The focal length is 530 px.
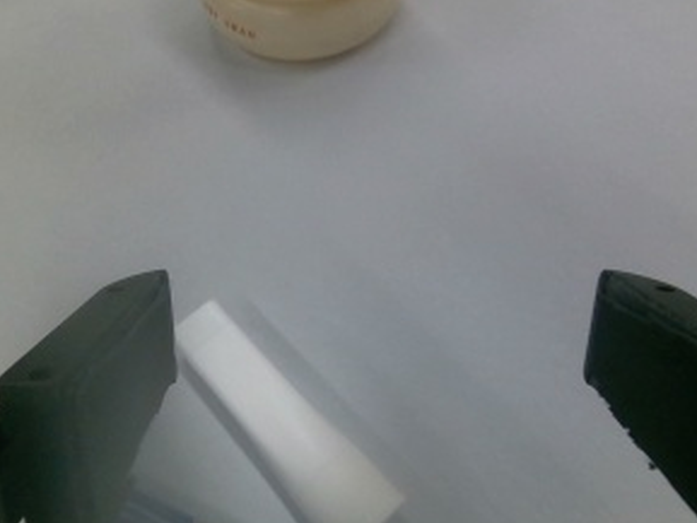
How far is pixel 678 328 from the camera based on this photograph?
0.251 ft

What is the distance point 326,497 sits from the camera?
0.16m

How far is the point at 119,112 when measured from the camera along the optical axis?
0.25 metres

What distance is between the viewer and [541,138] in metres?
0.23

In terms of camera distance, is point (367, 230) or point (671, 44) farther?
point (671, 44)

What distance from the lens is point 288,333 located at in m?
0.19

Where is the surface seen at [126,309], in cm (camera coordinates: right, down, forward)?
(-3.5, 0.8, 8.2)

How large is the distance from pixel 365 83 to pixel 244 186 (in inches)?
3.14

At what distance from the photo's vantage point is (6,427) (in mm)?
63

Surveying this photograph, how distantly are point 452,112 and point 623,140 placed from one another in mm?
74

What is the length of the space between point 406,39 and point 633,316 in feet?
0.71

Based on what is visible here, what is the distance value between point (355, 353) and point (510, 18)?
0.644ft

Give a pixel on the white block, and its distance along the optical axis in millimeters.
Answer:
[285,437], 173 millimeters

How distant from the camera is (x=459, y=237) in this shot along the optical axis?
0.21 meters

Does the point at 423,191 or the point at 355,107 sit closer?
the point at 423,191

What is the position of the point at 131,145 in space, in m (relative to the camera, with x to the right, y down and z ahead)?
(-0.099, -0.053, 0.236)

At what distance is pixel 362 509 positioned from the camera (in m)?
0.16
